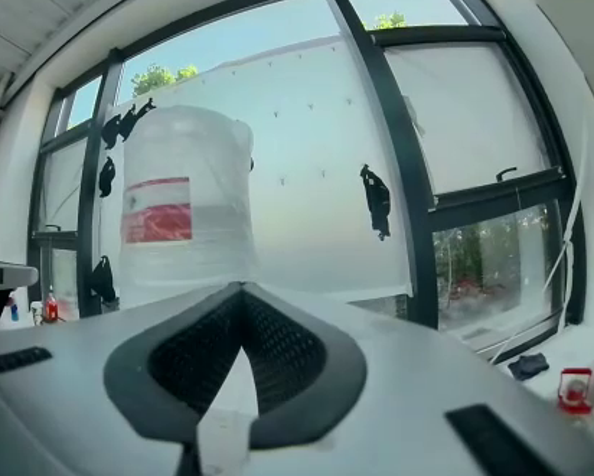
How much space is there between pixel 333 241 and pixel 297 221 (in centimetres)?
16.7

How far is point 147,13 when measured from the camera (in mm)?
750

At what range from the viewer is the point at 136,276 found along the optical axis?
31.5 centimetres

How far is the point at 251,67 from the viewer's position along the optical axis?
92.5 centimetres

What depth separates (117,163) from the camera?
1010 mm

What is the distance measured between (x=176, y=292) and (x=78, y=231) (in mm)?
1319

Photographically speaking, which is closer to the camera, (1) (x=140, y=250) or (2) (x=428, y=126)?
(1) (x=140, y=250)

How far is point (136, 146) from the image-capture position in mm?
310

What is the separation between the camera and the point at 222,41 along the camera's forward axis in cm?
95.1

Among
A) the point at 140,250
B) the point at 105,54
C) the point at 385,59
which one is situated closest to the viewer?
the point at 140,250

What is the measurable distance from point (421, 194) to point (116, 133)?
68.49 inches

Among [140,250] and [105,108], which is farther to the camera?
[105,108]

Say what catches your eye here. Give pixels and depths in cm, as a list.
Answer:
- bottle [175,206]: 29.9 cm

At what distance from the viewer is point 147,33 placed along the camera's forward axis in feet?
3.014

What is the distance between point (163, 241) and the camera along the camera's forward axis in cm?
29.8

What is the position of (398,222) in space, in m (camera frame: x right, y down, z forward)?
(0.406, -0.047, 0.880)

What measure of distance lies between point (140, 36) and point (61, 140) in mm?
1135

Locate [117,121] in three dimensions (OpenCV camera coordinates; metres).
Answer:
(-1.187, -0.732, 0.986)
